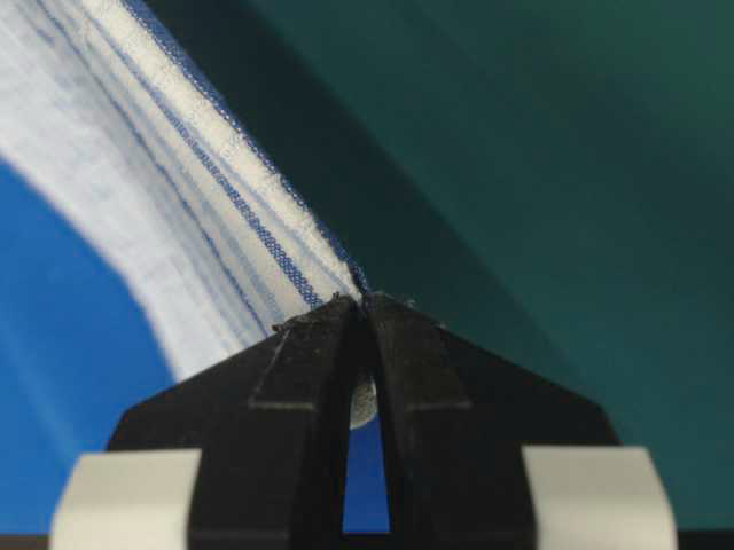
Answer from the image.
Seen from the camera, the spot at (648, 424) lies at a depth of 22.1 cm.
